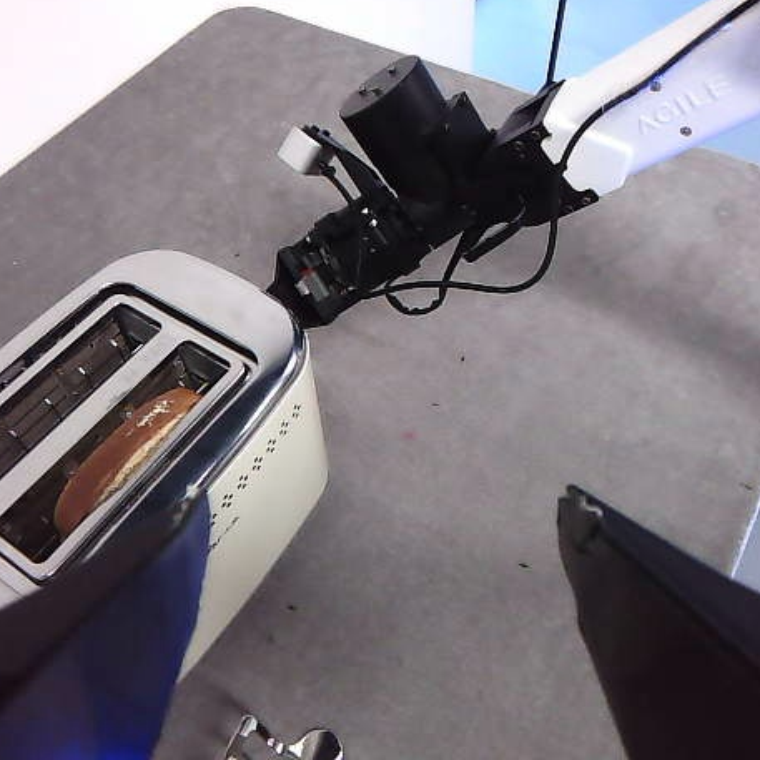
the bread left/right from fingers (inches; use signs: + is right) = -5.3
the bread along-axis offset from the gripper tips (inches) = 9.7
